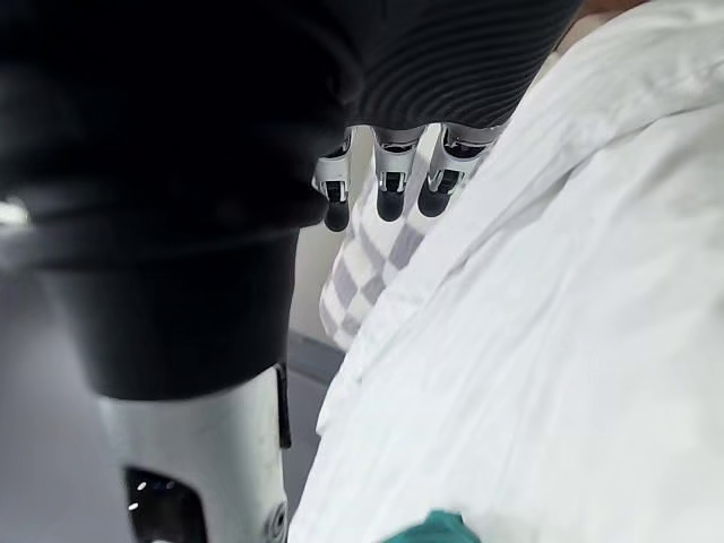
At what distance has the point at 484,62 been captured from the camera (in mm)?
78

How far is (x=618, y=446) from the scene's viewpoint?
19.3 centimetres

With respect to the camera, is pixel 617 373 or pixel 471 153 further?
pixel 617 373

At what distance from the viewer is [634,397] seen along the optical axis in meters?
0.199

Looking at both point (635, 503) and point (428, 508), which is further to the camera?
point (428, 508)

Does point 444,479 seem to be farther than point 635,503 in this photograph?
Yes

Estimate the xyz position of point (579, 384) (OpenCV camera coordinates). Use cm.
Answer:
(15.0, 6.6, 22.6)

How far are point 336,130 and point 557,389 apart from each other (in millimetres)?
241

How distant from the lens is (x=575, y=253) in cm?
27.8

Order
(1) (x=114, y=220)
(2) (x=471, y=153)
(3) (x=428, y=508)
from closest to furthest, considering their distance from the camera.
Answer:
(1) (x=114, y=220), (2) (x=471, y=153), (3) (x=428, y=508)

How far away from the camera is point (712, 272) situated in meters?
0.201

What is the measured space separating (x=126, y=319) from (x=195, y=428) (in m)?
0.024

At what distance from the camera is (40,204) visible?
0.175ft

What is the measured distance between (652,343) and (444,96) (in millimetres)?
215

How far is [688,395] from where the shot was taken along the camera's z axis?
18.2cm

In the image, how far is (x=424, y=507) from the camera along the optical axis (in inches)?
10.63

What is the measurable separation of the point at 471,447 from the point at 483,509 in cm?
4.0

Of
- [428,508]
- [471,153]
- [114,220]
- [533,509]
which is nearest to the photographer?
[114,220]

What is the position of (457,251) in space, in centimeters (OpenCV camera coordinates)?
(13.1, -4.1, 42.6)

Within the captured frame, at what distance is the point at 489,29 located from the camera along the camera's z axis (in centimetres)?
7.3

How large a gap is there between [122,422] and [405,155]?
162 mm

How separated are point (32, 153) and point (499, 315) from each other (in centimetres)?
31.7

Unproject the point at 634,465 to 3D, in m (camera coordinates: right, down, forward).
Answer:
(0.152, 0.098, 0.183)
